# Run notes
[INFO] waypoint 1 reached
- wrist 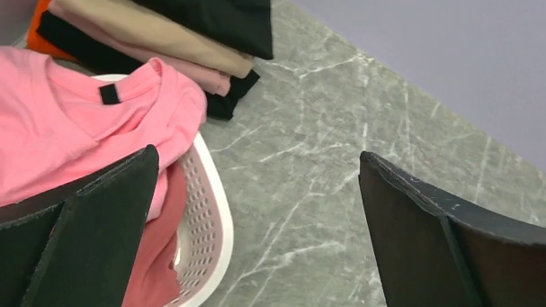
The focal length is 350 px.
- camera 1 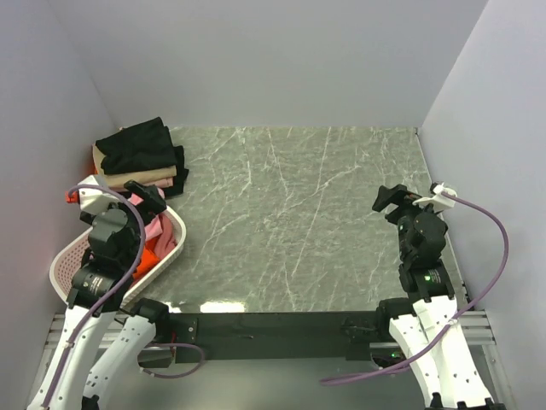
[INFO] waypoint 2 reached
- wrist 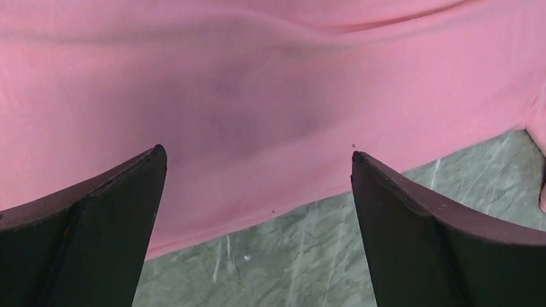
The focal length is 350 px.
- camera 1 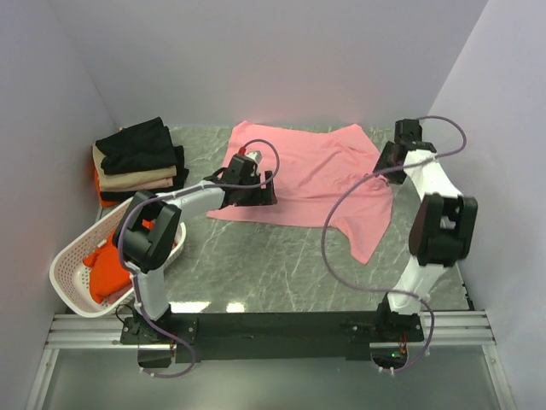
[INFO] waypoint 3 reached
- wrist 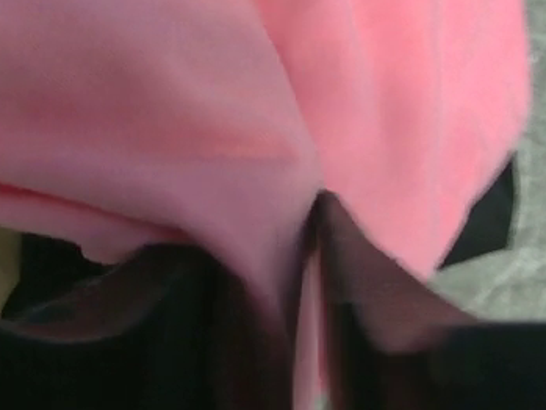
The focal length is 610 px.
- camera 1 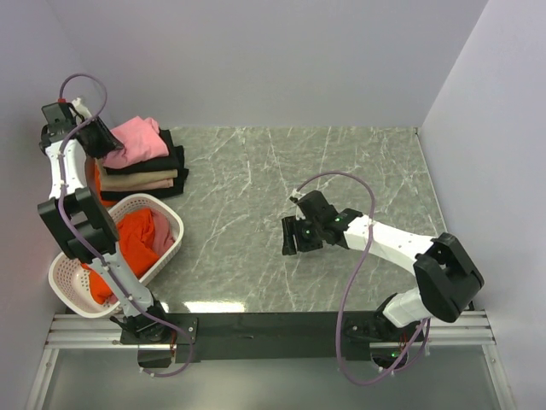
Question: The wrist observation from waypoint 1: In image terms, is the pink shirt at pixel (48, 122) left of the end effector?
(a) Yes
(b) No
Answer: a

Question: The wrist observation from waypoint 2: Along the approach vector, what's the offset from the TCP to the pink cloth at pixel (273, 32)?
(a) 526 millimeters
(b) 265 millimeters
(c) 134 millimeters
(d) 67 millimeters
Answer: d

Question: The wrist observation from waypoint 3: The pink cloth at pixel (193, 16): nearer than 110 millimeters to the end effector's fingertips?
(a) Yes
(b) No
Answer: a

